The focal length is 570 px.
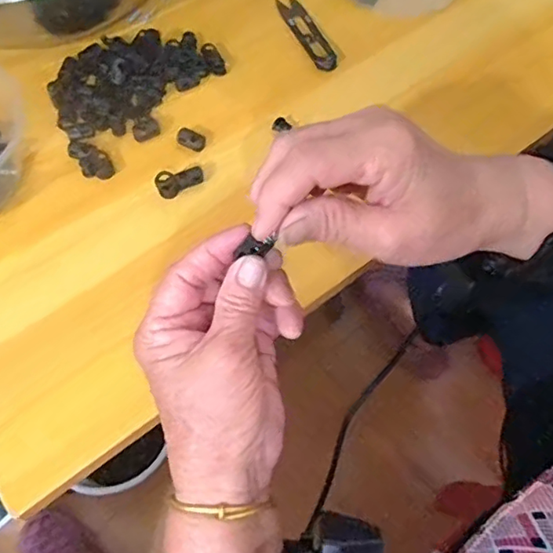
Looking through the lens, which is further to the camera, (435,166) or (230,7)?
(230,7)

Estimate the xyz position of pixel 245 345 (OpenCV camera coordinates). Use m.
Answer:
(-0.014, 0.031, 0.261)

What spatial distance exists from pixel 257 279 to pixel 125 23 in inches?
12.44

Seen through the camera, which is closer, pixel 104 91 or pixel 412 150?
pixel 412 150

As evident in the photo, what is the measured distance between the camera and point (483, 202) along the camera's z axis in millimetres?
248

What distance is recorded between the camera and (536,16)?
1.601 feet

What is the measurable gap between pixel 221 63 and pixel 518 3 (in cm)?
26.5

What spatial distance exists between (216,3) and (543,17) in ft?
0.94

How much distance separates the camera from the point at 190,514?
0.25 metres

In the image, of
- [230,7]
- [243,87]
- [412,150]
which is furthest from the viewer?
[230,7]

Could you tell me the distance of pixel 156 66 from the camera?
1.438 ft

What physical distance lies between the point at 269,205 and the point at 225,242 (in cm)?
4.0

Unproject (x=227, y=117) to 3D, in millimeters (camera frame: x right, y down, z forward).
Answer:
(-38, -123, 432)

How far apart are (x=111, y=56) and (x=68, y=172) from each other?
11.5cm

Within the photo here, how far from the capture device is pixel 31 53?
1.435 feet

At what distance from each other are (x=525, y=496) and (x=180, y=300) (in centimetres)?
21.8

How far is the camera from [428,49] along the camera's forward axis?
50.8cm

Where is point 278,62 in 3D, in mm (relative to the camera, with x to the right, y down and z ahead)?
(2, -178, 463)

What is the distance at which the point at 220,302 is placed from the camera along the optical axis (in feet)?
0.88

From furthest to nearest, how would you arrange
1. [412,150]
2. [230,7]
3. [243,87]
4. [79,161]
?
1. [230,7]
2. [243,87]
3. [79,161]
4. [412,150]

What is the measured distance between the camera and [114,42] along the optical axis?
46.0 cm

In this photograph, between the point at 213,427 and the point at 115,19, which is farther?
the point at 115,19

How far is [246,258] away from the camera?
0.27 m
